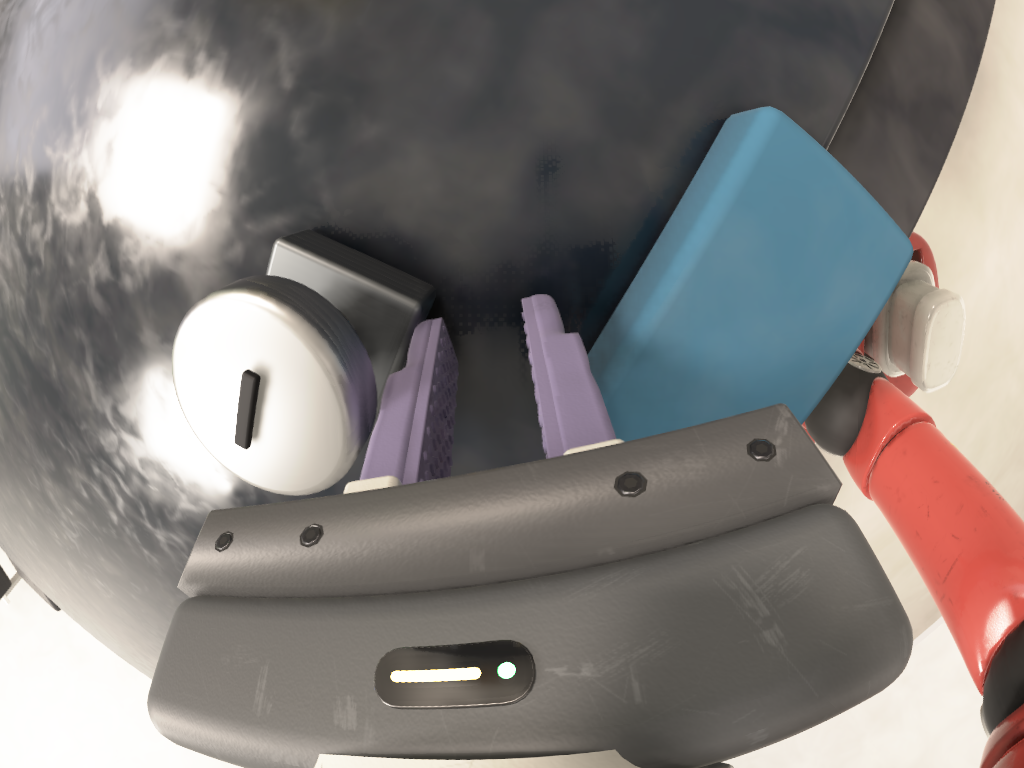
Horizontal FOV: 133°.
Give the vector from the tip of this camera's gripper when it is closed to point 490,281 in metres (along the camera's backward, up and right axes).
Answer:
(-0.007, 0.020, 0.000)

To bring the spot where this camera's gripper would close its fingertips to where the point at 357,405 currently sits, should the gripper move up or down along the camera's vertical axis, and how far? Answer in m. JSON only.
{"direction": "down", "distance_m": 0.023}

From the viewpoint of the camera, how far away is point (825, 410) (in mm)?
387

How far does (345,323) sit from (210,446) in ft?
0.203

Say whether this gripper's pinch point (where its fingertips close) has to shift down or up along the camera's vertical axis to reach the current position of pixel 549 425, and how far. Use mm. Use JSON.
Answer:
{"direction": "down", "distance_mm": 27}

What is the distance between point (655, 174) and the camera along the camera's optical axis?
0.446 feet

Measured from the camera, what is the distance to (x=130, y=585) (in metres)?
0.328

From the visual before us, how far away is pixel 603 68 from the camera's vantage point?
0.395 ft

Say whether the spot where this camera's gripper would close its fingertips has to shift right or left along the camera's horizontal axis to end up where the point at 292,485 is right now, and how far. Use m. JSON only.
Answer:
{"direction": "left", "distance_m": 0.057}

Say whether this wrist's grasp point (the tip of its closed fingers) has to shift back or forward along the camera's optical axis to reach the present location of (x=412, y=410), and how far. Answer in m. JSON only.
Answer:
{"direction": "back", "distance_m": 0.045}

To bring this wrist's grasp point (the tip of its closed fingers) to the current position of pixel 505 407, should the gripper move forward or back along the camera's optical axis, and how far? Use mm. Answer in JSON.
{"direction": "forward", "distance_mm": 31}

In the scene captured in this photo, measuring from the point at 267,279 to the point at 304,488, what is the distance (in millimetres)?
61

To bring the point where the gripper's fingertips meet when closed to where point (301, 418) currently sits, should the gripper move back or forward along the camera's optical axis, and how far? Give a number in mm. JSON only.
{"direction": "back", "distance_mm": 45}

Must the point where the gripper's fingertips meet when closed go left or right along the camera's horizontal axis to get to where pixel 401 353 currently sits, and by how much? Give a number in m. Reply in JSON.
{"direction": "left", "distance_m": 0.030}

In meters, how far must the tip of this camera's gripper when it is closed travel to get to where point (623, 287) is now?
0.052

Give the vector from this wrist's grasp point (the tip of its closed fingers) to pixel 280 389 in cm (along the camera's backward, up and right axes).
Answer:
(4.9, -1.9, -5.1)

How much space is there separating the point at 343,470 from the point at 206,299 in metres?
0.060

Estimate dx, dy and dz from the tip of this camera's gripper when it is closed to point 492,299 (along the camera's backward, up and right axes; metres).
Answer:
(-0.010, 0.013, 0.001)

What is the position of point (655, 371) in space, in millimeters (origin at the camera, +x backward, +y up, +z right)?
(-132, 4, 44)

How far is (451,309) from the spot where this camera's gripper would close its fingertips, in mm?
22
